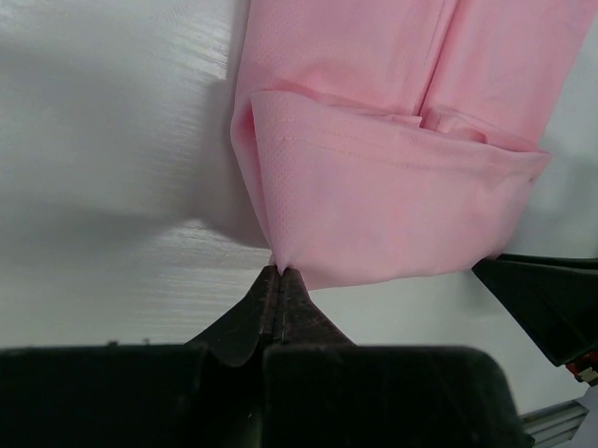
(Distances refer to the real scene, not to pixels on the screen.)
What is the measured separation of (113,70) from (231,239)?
83 mm

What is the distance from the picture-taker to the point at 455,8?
0.622ft

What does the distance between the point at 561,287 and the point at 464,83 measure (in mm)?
146

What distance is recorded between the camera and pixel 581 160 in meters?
0.321

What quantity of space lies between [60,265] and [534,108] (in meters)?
0.280

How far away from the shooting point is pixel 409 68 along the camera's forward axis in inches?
7.25

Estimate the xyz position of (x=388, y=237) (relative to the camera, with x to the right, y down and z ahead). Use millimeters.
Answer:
(49, 7, 213)

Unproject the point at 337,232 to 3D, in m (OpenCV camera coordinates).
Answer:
(0.019, 0.004, 0.188)

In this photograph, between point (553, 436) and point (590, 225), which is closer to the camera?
point (590, 225)

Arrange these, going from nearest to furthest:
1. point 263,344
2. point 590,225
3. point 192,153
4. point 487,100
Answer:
point 263,344
point 192,153
point 487,100
point 590,225

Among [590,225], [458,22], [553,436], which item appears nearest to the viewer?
[458,22]

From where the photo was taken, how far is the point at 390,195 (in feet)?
0.670

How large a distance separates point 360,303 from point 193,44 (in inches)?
6.80

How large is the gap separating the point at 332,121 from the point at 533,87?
156 millimetres

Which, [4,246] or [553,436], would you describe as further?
[553,436]

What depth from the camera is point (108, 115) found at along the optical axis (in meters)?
0.134

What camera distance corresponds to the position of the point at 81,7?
0.120 meters

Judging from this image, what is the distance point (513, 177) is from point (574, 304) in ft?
0.291

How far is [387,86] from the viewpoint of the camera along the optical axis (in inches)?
7.15

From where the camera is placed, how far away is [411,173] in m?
0.206

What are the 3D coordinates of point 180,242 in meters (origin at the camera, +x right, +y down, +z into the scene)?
(-0.051, 0.008, 0.166)

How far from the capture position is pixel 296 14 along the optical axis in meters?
0.148

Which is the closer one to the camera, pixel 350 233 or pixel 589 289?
pixel 350 233
